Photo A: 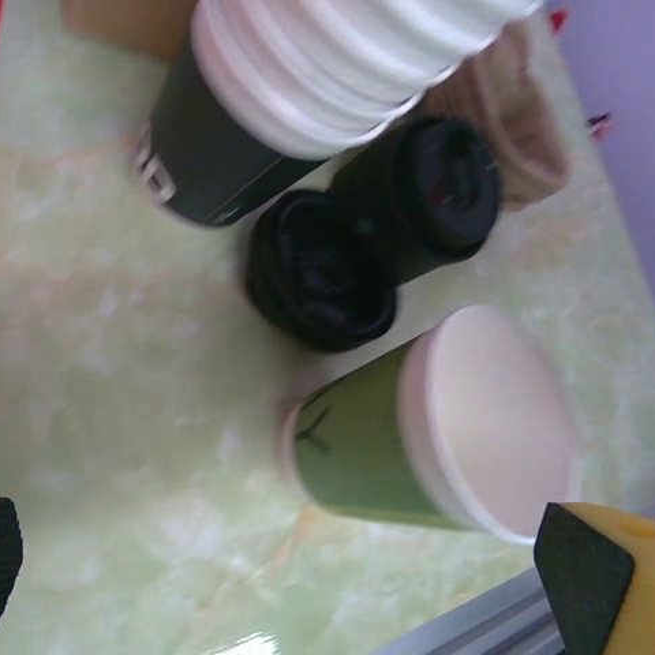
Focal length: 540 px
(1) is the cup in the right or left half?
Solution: right
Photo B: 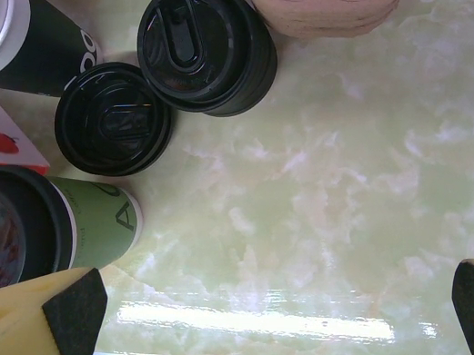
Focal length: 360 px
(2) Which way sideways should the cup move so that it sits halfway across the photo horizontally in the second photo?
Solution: right
